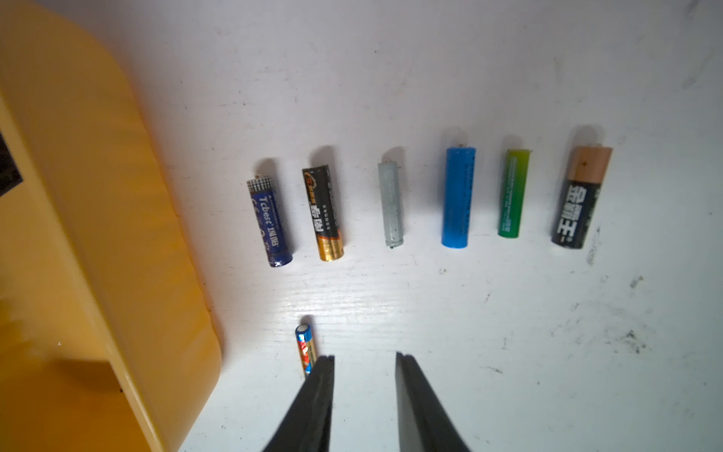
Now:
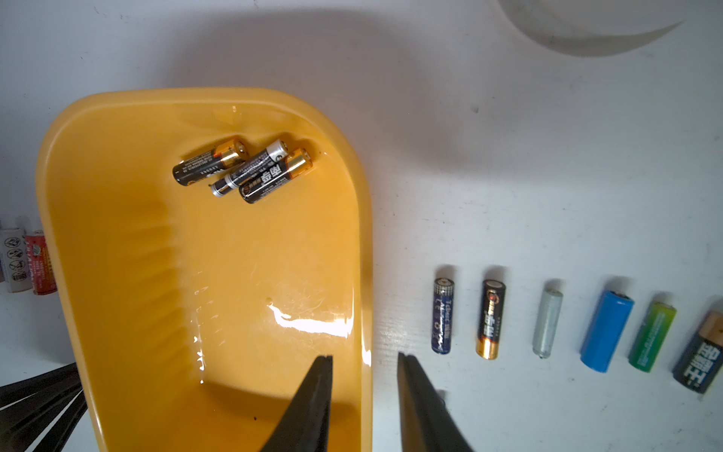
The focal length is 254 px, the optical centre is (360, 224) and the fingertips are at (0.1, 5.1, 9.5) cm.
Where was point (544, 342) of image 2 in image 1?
[390, 227]
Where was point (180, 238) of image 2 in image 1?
out of view
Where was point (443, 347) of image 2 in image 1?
[275, 258]
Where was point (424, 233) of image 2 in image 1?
[227, 123]
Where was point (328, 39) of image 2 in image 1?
out of view
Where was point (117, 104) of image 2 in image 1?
out of view
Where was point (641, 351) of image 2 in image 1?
[504, 213]
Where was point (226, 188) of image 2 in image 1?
out of view
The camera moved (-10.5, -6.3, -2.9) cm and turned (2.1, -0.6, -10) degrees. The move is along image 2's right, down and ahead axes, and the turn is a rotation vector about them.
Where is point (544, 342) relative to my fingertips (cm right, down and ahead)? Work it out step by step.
In image 1: (390, 227)
Lens distortion: small
With the camera's turn undone = (390, 227) rotated by (-2.1, 0.6, 10) degrees = (391, 242)
Shift in x = 391 - 544 = -153 px
Pixels from centre = 391 - 360 = 31 px
Depth = (focal length * move right - pixels from centre * move ahead) / shift = (254 * (-10.5) - 31 * (-2.9)) / (-153) = (-2667 - (-89.9)) / (-153) = -2577.1 / (-153) = 16.8 cm
Right of the camera: about 12.1 cm
Down from the camera: about 7.4 cm
Offset = (right, down, depth) - fingertips = (12.1, 7.4, 16.8) - (0.1, 5.1, 9.5) = (12.0, 2.3, 7.3) cm
Between the fingers? no
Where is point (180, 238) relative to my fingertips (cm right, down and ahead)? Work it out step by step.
In image 1: out of view, so can't triangulate
Depth: about 18.8 cm
Right of the camera = (x - centre x) * depth / focal length = (180 - 360) * 18.8 / 254 = -13.3 cm
Down from the camera = (y - centre y) * depth / focal length = (238 - 224) * 18.8 / 254 = 1.0 cm
Offset = (right, down, depth) - fingertips = (-13.3, 1.0, 18.8) - (0.1, 5.1, 9.5) = (-13.4, -4.1, 9.3) cm
Between the fingers? no
